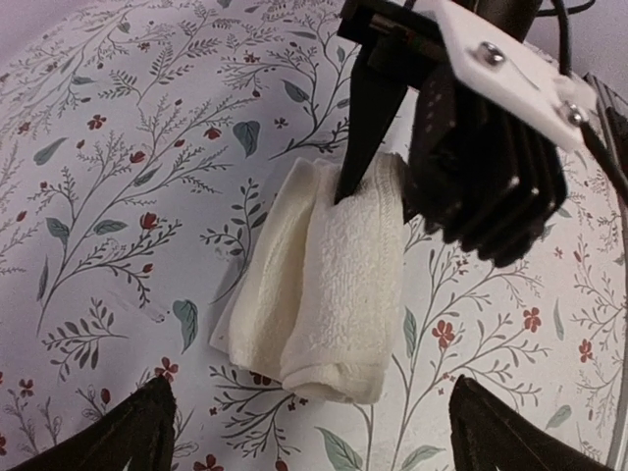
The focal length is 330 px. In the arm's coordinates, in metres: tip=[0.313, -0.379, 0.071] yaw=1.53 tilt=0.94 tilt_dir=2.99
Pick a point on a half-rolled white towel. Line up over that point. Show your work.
Half-rolled white towel: at (339, 347)
Spot straight below the gripper: (299, 398)
Error right in the picture ≈ 0.012 m
Error up in the picture ≈ 0.020 m
Picture right, in the arm's axes = (cos(yaw), sin(yaw)) = (cos(1.53), sin(1.53)) = (0.041, 0.999)
Picture up, in the arm's axes = (-sin(yaw), cos(yaw)) = (-0.999, 0.041)
Move = error right × picture right + error up × picture up = 0.012 × (0.041, 0.999) + 0.020 × (-0.999, 0.041) = (-0.019, 0.013) m
Target = tip + move = (0.313, -0.379) + (-0.019, 0.013) = (0.294, -0.366) m
Distance to move = √((-0.019)² + 0.013²) = 0.023 m
Lined up before moving (within 0.02 m)? 0.023 ≥ 0.02, so no
